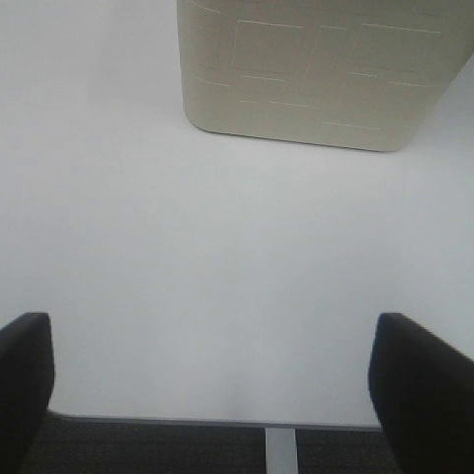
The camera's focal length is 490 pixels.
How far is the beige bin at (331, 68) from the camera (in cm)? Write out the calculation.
Physical span ≈ 21.6 cm
Edges: (181, 76), (456, 76)
Span in the image = 456 - 181 = 275 px
Distance from the camera = focal length × physical span / span in the image = 490 × 21.6 / 275 = 38.5 cm
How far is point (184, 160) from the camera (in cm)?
45.5
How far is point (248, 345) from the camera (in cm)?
35.2
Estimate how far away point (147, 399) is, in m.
0.33
